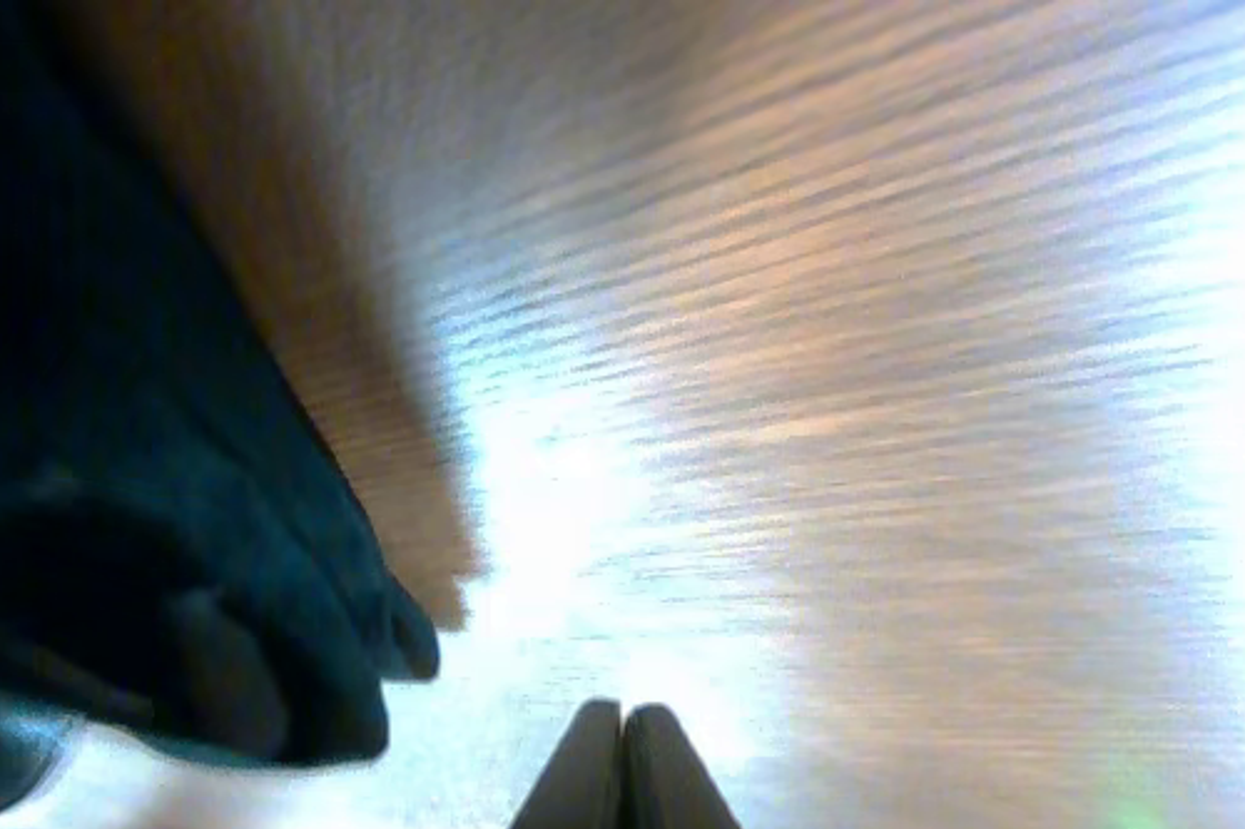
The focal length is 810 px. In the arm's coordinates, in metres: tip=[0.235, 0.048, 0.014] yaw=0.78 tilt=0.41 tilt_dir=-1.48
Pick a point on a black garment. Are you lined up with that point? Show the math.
Black garment: at (51, 349)
Going straight down, the gripper lands at: (678, 554)
Error right in the image ≈ -0.078 m
Error up in the image ≈ 0.031 m
Image right, in the arm's axes = (cos(yaw), sin(yaw)) = (cos(0.78), sin(0.78)) = (0.711, 0.703)
Image up, in the arm's axes = (-sin(yaw), cos(yaw)) = (-0.703, 0.711)
Move = error right × image right + error up × image up = -0.078 × (0.711, 0.703) + 0.031 × (-0.703, 0.711) = (-0.077, -0.033) m
Goal = tip + move = (0.235, 0.048) + (-0.077, -0.033) = (0.158, 0.015) m
Distance to move = √((-0.077)² + (-0.033)²) = 0.084 m
Lined up (within 0.02 m)? 0.084 ≥ 0.02, so no
